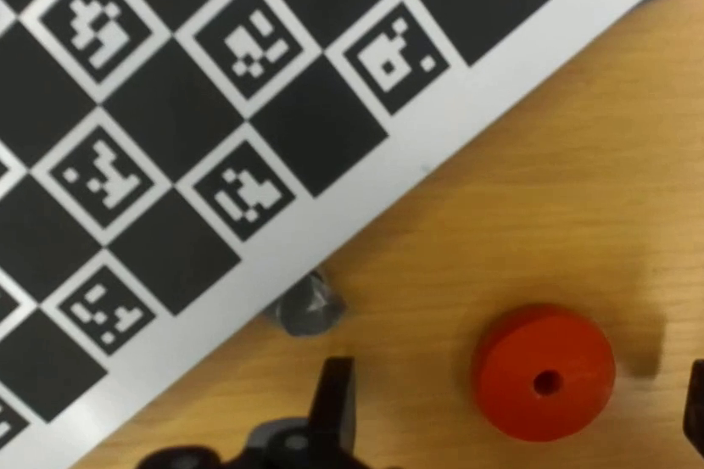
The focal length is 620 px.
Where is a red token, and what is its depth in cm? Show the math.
Location: (540, 368)
Edges: (471, 373), (615, 373)
Size in the image = 615 - 471 = 144 px
Actual size ≈ 3.7 cm
Distance = focal length · actual size / size in the image = 620 · 3.7 / 144 = 15.9 cm
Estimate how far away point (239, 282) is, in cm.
13.2
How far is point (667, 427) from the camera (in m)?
0.179
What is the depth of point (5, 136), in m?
0.122
